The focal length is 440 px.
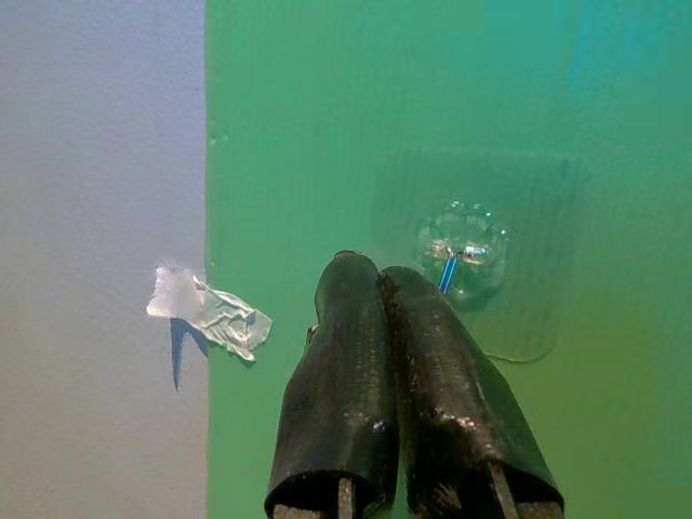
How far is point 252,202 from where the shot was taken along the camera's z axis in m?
0.154

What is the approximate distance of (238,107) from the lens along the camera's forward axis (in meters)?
0.149

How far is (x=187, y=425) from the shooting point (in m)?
0.206

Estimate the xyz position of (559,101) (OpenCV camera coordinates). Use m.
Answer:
(0.051, -0.036, 0.104)

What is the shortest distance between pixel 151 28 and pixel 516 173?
0.147m

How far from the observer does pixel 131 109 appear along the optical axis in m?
0.182

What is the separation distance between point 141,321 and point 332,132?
13.8 centimetres

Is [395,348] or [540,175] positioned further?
[540,175]

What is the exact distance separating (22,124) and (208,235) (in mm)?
139

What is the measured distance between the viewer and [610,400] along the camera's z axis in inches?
4.38

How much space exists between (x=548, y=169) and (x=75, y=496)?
329 millimetres

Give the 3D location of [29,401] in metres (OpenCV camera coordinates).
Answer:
(-0.205, 0.096, 0.281)

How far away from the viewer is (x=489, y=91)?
0.110 metres

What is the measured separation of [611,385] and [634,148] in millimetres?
59

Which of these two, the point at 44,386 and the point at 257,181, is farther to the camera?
the point at 44,386

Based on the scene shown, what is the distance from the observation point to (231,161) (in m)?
0.155

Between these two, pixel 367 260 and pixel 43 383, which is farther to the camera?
pixel 43 383

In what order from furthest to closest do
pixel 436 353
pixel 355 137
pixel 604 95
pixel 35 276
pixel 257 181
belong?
pixel 35 276, pixel 257 181, pixel 355 137, pixel 604 95, pixel 436 353

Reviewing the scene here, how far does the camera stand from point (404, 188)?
125 millimetres

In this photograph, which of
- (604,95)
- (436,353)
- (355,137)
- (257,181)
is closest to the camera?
(436,353)

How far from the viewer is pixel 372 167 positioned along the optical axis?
0.129 metres

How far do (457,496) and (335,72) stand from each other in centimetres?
11.3

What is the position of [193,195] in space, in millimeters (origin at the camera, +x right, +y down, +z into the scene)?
(-61, -23, 173)
